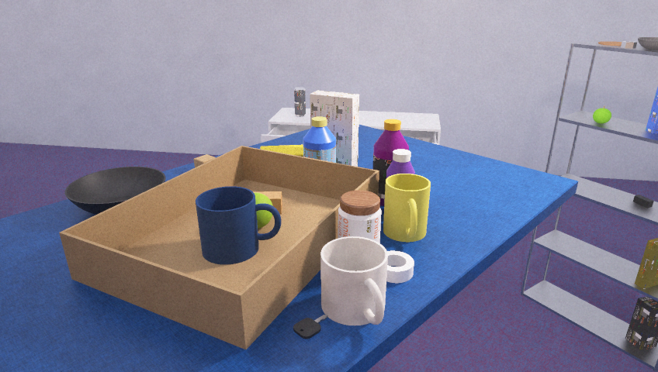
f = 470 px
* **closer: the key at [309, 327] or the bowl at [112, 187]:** The key.
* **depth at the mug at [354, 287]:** 542 mm.
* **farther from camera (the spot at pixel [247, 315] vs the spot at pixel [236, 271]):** The spot at pixel [236, 271].
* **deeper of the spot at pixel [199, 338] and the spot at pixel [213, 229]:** The spot at pixel [213, 229].
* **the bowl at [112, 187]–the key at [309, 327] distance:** 552 mm.
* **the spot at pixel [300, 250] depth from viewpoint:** 605 mm.
